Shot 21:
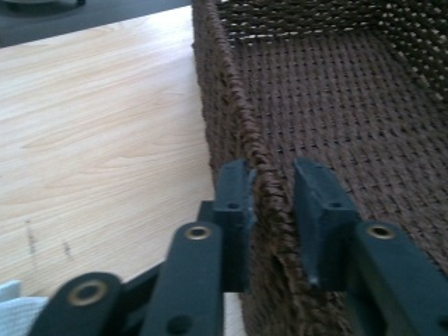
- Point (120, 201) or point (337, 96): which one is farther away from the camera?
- Point (337, 96).
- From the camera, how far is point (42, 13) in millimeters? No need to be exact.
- 1630 millimeters.
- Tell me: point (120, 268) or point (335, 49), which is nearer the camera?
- Point (120, 268).
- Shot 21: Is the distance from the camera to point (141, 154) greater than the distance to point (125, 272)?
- Yes.
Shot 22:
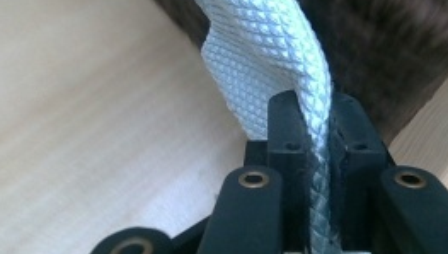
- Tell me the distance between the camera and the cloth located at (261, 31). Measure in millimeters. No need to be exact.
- 98 millimeters.
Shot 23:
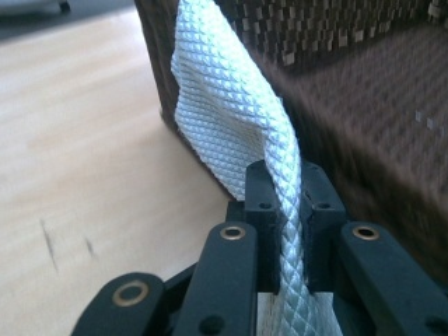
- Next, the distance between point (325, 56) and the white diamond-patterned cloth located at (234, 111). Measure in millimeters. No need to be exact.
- 259 millimeters.
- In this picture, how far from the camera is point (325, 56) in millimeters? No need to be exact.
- 315 millimeters.
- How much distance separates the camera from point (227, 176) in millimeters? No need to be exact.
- 141 millimeters.
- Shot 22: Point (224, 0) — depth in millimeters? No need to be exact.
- 104 millimeters.
